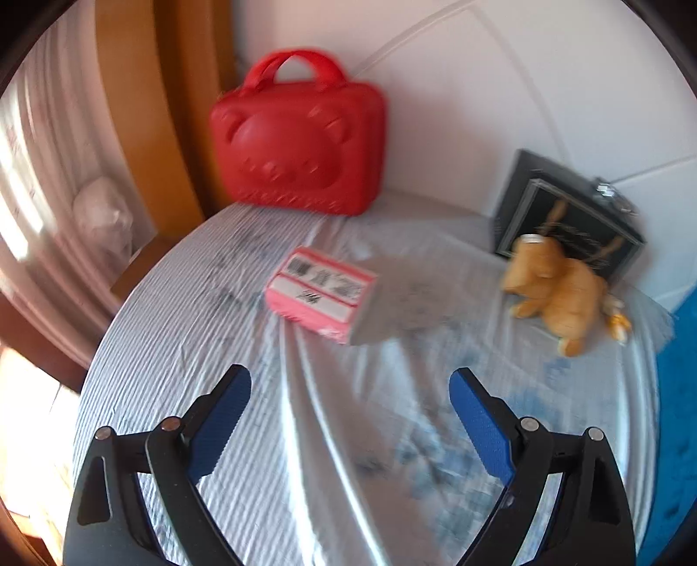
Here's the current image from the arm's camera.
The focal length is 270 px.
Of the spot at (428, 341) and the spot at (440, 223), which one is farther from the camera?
The spot at (440, 223) is the farther one.
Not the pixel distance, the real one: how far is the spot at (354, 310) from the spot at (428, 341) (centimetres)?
Straight line: 10.5cm.
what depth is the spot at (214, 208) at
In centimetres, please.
The spot at (214, 208) sits about 61.3cm away.
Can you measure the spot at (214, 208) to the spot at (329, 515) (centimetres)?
Close to 69.2cm.
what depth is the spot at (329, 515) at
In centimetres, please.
About 19.2cm from the camera.
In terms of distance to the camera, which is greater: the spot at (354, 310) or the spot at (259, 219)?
The spot at (259, 219) is farther.
